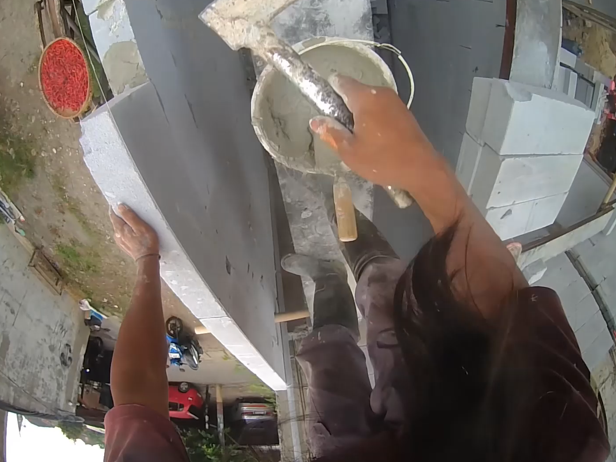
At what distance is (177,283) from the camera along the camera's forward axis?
596 millimetres

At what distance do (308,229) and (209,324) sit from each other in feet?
1.55

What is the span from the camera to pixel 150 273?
0.44 m

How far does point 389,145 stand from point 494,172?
69.4 centimetres

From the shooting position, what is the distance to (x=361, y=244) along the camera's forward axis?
0.60 meters

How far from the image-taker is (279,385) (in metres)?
1.34

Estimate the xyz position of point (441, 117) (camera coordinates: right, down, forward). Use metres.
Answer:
(1.120, -0.919, 1.921)

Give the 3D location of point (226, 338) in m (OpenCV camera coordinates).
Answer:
(-0.268, 0.364, 0.832)

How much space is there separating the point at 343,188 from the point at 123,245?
0.45 m

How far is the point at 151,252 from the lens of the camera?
0.46 metres

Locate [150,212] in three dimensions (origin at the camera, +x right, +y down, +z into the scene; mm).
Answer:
(-292, -32, 446)

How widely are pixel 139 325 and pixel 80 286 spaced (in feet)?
19.92

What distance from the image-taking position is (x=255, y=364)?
1060 mm

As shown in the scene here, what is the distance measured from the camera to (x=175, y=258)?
53.5cm

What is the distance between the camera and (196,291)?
0.62 metres

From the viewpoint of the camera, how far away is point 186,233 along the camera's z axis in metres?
0.55
